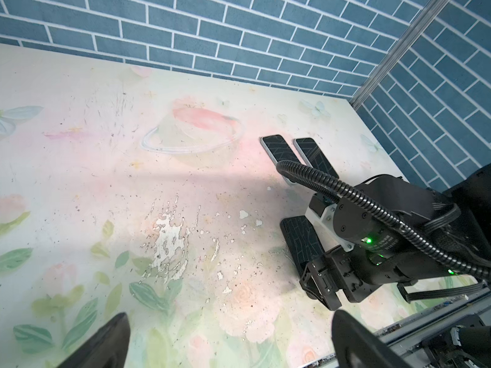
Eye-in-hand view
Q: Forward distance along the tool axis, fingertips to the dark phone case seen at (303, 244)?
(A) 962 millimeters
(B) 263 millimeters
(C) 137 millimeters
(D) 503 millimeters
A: B
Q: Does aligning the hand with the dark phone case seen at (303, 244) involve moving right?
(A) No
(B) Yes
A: B
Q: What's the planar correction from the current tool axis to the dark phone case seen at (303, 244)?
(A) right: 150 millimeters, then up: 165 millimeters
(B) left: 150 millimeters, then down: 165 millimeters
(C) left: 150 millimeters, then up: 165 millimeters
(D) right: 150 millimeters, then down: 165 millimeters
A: D
